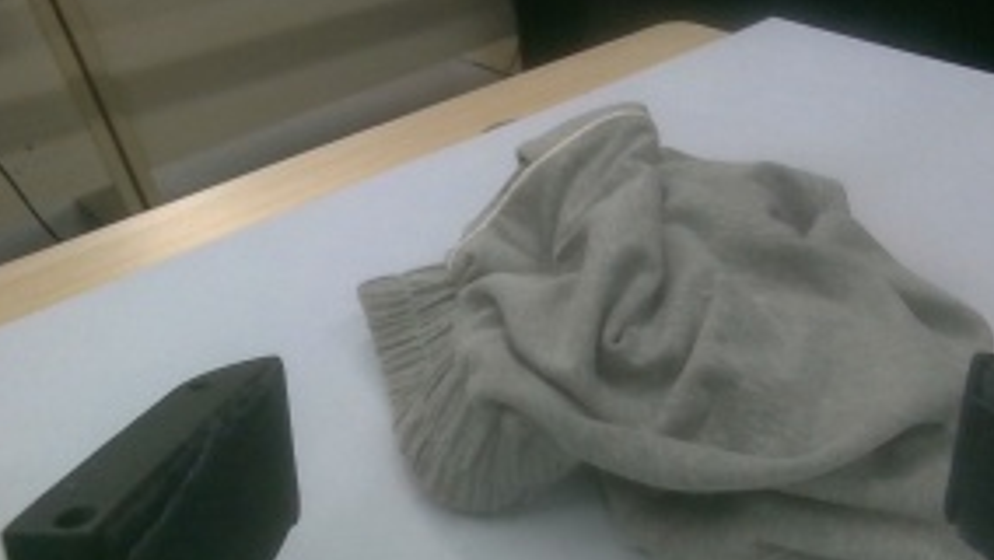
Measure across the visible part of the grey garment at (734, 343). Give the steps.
Actual size ≈ 21.9 cm
Edge pixels: (372, 339), (991, 347)
Size in pixels = √((991 - 372)² + (347 - 339)²) = 619 px
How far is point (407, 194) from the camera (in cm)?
41.1
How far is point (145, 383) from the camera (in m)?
0.306
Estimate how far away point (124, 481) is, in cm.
6.6
